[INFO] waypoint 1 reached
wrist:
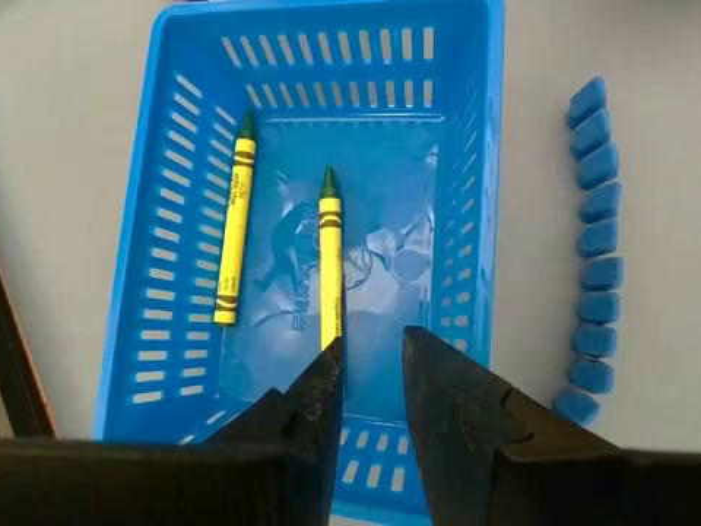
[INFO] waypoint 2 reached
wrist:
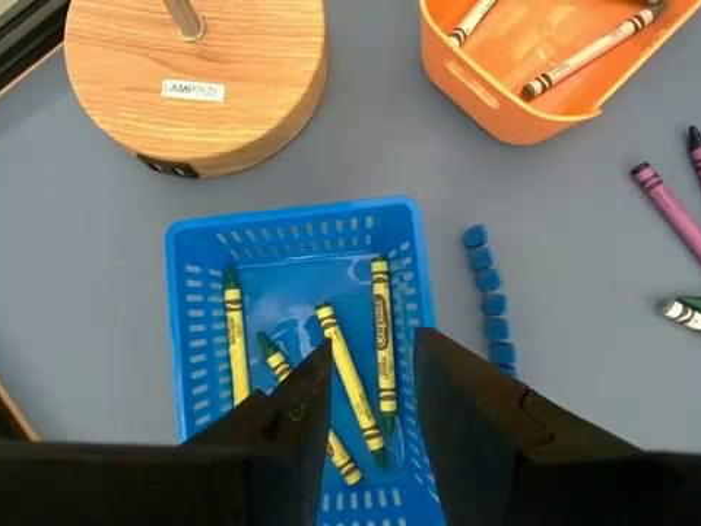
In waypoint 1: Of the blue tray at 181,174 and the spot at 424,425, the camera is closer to the spot at 424,425.
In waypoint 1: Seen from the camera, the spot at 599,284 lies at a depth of 17 cm.
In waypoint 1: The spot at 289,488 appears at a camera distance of 4 cm.
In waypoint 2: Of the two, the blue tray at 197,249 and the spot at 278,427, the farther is the blue tray at 197,249.
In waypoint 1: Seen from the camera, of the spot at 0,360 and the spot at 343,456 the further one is the spot at 0,360.
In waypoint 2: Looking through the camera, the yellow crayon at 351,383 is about 25 cm away.
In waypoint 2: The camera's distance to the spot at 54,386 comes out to 25 cm.
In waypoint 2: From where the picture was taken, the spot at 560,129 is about 22 cm away.
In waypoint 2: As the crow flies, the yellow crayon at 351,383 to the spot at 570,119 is 16 cm.
